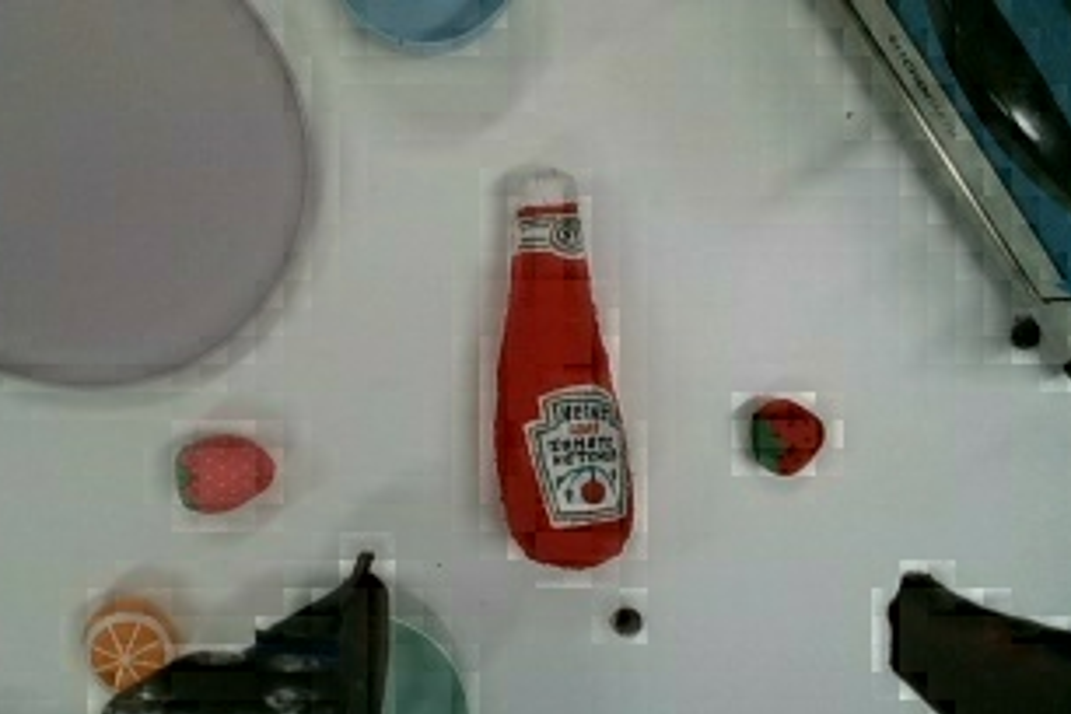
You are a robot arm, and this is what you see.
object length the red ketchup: 0.196 m
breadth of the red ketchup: 0.055 m
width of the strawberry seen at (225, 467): 0.049 m
